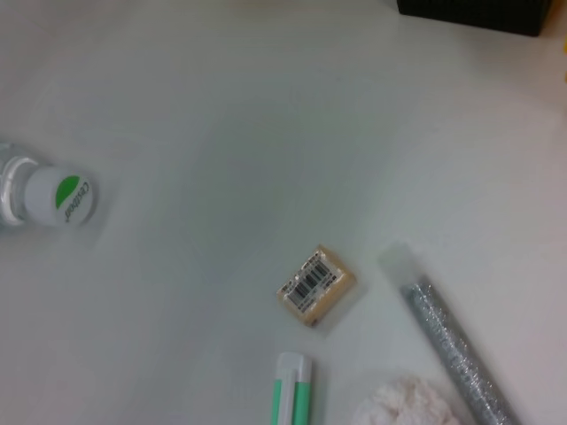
[request] Could you check if the point at (471, 260) is closer to the camera than 49cm?
Options: No | Yes
[reply] Yes
[request] Does the point at (481, 85) fall at a range of less than 30cm from the camera?
Options: Yes | No
[reply] Yes
[request] How far is the point at (268, 71) from me, looking through this camera?
Options: 30.4cm | 52.8cm | 91.7cm | 17.5cm
[reply] 30.4cm
[request] I need the actual distance from the point at (272, 70) to the point at (471, 260), not the on-screen one.
Options: 15.1cm | 29.0cm | 7.9cm | 4.1cm
[reply] 15.1cm
